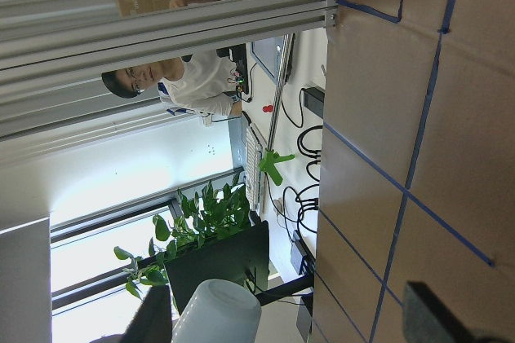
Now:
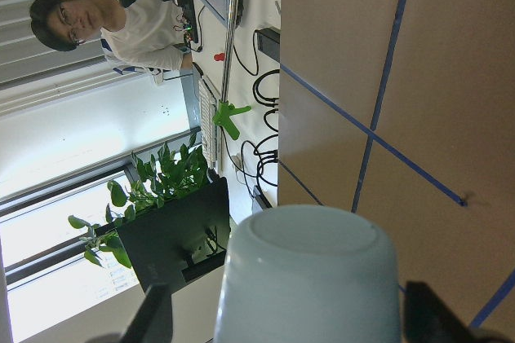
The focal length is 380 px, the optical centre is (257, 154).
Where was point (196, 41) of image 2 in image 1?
[246, 93]
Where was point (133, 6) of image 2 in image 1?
[191, 61]
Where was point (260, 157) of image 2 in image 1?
[301, 204]
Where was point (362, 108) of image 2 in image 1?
[398, 168]
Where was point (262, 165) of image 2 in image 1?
[303, 212]
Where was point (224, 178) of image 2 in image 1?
[266, 222]
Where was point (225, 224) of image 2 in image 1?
[265, 266]
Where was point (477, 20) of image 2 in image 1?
[498, 103]
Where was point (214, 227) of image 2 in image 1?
[253, 269]
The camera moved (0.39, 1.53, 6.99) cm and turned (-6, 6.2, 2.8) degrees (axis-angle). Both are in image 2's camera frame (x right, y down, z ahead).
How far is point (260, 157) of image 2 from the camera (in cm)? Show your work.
Same point in image 1: (301, 204)
Lens distortion: small
Without the rotation = (301, 204) rotated by (6, -6.2, -2.8) degrees = (261, 163)
Disparity in y = 163 - 157 = 6 px, too small to triangulate
Estimated depth ≈ 109.5 cm
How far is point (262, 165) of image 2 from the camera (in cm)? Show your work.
Same point in image 1: (303, 212)
Lens distortion: small
Without the rotation = (303, 212) rotated by (6, -6.2, -2.8) degrees = (263, 170)
Disparity in y = 170 - 165 = 5 px, too small to triangulate
Estimated depth ≈ 103.0 cm
